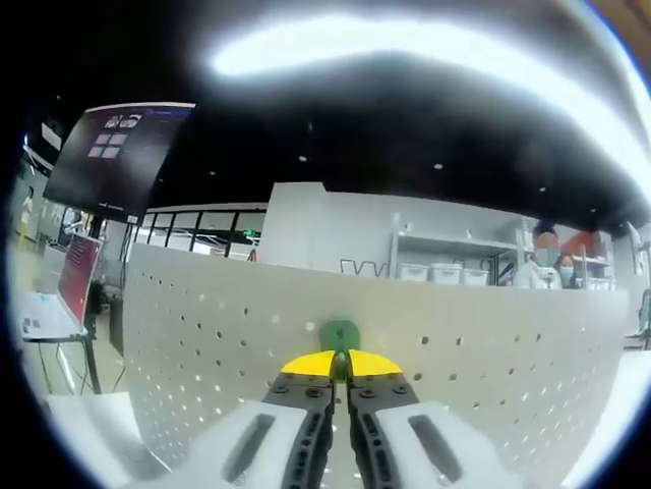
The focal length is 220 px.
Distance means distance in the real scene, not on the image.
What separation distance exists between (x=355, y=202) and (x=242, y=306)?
9.310ft

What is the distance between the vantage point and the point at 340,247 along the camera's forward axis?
2735mm

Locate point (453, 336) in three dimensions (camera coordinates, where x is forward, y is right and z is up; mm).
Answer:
(118, 75, -56)

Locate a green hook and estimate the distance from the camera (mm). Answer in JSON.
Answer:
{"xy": [340, 335], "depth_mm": 128}

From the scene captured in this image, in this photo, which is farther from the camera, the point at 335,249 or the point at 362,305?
the point at 335,249

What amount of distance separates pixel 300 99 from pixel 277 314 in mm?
2139

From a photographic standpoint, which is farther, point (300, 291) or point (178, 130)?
point (178, 130)

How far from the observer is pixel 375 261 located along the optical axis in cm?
262.2

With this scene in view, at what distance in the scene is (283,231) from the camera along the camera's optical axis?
2.792 metres

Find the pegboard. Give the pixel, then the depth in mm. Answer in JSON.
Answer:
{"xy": [203, 336], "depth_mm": 147}

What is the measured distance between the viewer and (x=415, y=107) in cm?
155.7

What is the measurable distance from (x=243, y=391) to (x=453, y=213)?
3030 millimetres

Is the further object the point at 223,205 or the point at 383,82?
the point at 223,205

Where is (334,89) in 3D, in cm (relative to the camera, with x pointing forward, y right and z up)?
(152.7, -3.7, 143.5)

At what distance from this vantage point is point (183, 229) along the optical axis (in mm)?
3901

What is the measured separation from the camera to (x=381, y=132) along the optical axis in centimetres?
193.4

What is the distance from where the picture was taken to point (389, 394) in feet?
0.207

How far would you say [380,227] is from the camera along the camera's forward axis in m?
2.730

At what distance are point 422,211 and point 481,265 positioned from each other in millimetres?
1120
